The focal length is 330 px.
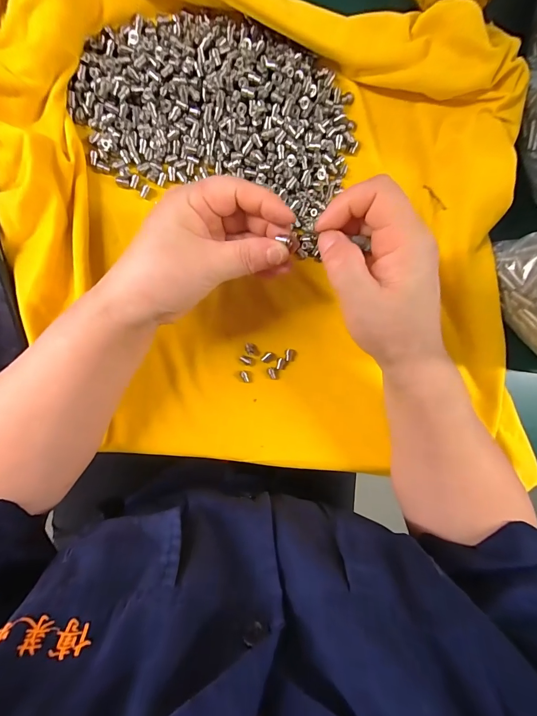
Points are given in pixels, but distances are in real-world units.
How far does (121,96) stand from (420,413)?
32.0 centimetres

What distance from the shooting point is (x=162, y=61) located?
0.248m

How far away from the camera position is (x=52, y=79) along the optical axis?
0.240m

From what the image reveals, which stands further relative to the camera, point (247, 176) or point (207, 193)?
point (247, 176)

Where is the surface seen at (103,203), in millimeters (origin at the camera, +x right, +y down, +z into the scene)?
(-134, -126, 268)

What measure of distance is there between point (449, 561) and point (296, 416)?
0.151 meters

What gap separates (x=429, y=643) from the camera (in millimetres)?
170

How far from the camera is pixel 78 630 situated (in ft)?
0.513

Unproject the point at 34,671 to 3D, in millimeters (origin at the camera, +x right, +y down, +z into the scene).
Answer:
(-98, 132, 138)

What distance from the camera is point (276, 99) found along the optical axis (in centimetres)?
25.4

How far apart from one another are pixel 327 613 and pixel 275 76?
361 mm

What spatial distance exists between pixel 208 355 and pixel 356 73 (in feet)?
0.861

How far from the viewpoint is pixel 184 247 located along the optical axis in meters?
0.187

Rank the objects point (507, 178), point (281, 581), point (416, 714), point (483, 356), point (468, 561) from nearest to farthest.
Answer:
point (416, 714)
point (281, 581)
point (468, 561)
point (507, 178)
point (483, 356)

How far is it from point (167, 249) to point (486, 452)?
26.0 cm

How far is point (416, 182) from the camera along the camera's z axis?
28.9cm

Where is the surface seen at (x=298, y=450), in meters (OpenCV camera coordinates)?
(0.027, 0.084, 0.298)

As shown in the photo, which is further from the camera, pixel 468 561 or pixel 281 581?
pixel 468 561

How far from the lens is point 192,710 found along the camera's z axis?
0.129 metres

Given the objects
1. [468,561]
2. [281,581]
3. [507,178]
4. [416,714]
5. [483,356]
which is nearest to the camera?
[416,714]

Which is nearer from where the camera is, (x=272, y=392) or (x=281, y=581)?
(x=281, y=581)

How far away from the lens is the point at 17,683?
133mm

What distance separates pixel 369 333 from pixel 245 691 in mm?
178
